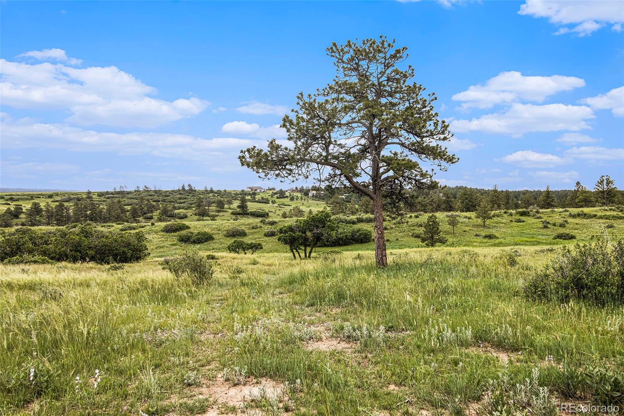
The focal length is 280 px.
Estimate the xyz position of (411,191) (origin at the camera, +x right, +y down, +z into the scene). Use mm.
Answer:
(4709, -802, 13195)

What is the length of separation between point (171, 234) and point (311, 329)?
6739 cm

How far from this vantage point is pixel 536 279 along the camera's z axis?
6996mm

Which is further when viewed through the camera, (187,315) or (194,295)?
(194,295)

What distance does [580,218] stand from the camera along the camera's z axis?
194ft

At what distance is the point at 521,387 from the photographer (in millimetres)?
3002

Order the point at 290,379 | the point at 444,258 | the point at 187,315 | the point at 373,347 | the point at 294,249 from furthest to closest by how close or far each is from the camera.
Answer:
the point at 294,249 → the point at 444,258 → the point at 187,315 → the point at 373,347 → the point at 290,379

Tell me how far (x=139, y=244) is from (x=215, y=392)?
34.2 meters

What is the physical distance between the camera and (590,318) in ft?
16.2

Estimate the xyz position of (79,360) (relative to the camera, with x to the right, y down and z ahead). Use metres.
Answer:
(-3.33, 2.18, 4.00)

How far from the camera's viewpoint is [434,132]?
11.5m

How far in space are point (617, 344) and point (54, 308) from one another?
32.0 ft

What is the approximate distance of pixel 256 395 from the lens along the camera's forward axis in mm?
3373

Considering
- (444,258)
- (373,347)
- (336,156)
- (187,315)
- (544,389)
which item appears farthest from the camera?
(444,258)

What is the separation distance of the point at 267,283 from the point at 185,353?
5740 mm

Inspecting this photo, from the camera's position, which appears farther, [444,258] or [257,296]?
[444,258]

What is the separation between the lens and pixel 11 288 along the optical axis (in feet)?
34.8

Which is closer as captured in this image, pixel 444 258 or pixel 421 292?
pixel 421 292

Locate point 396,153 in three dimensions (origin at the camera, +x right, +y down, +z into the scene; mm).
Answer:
(3797, -2418, 12500)

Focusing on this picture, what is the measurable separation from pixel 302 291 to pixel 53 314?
5666 mm

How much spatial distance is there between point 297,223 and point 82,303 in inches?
1307

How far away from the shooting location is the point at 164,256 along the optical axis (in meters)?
45.6

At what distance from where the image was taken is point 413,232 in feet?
189
